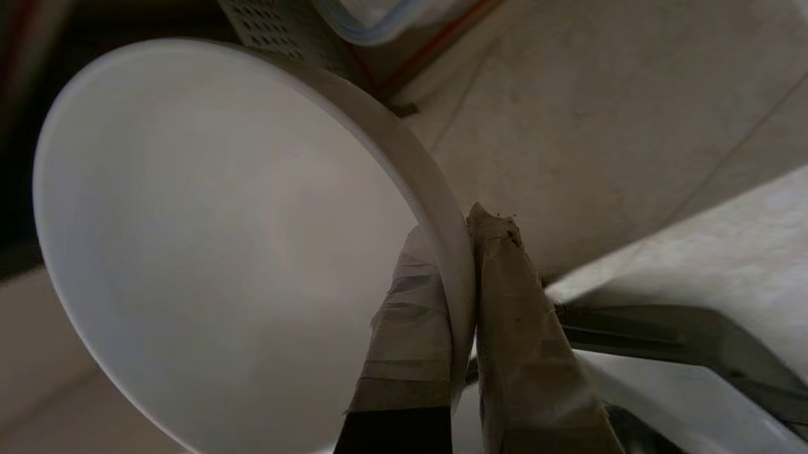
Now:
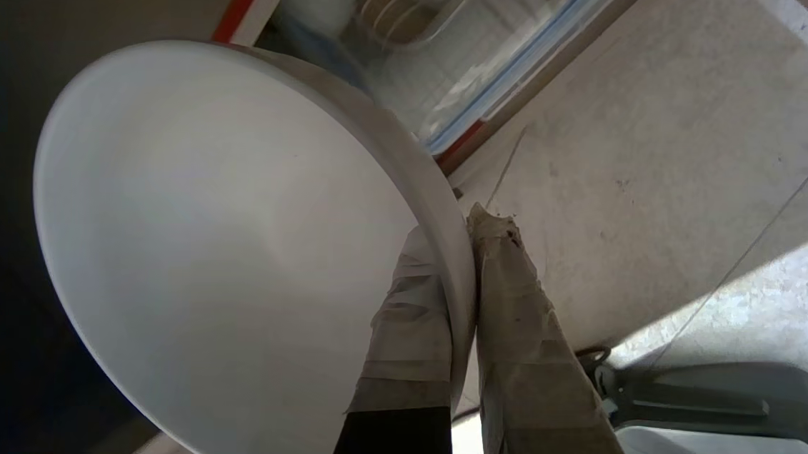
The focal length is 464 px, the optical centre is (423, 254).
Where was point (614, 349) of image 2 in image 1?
[554, 285]
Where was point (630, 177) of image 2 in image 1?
[589, 110]
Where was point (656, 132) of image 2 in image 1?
[620, 64]
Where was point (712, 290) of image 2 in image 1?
[653, 232]
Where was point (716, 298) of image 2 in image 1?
[656, 240]
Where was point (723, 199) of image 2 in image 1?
[675, 141]
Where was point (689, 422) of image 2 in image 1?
[608, 346]
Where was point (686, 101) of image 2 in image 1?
[652, 34]
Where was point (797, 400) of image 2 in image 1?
[711, 334]
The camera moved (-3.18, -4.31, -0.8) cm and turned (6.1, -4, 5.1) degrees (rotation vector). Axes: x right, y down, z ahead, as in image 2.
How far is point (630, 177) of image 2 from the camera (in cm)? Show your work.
In image 1: (589, 110)
Lens distortion: small
Without the rotation = (589, 110) rotated by (-6.1, 4, -5.1) degrees = (610, 144)
Parallax in y = 144 - 177 = -33 px
Pixels from centre = 144 - 254 = -110 px
Depth = (focal length * move down - pixels from centre * move ahead) / parallax = (464 * (-4.31) - (-110) * (-0.8)) / (-33) = (-1999.84 - 88) / (-33) = -2087.84 / (-33) = 63.3 cm
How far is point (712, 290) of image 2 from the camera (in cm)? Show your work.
In image 1: (653, 232)
Lens distortion: small
Without the rotation = (653, 232) rotated by (-6.1, 4, -5.1) degrees = (694, 259)
Parallax in y = 259 - 290 = -31 px
Pixels from centre = 259 - 254 = 5 px
Depth = (focal length * move down - pixels from centre * move ahead) / parallax = (464 * (-4.31) - 5 * (-0.8)) / (-31) = (-1999.84 - (-4)) / (-31) = -1995.84 / (-31) = 64.4 cm
